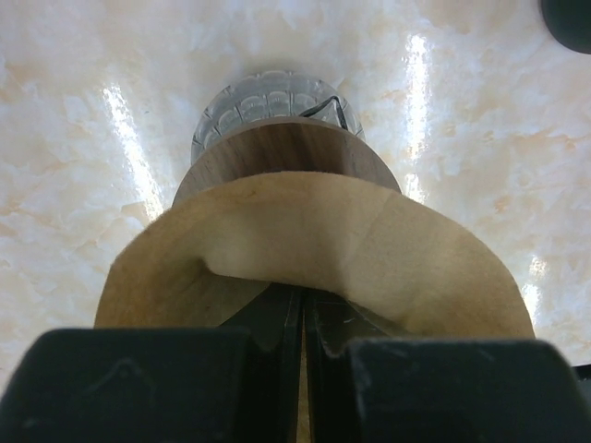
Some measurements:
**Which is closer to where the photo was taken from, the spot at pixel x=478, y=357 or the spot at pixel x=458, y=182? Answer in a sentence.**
Comparing the spot at pixel x=478, y=357 with the spot at pixel x=458, y=182, the nearer to the camera is the spot at pixel x=478, y=357.

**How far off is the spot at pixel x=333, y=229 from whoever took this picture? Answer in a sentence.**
The distance from the camera to the spot at pixel x=333, y=229 comes out to 0.103 m.

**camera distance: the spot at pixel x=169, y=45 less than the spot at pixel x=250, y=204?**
No

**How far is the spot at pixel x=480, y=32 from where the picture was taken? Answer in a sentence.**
From the viewpoint of this photo, the spot at pixel x=480, y=32 is 0.218 m away.

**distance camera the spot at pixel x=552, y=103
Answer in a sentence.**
The distance between the lens and the spot at pixel x=552, y=103 is 0.242 m.

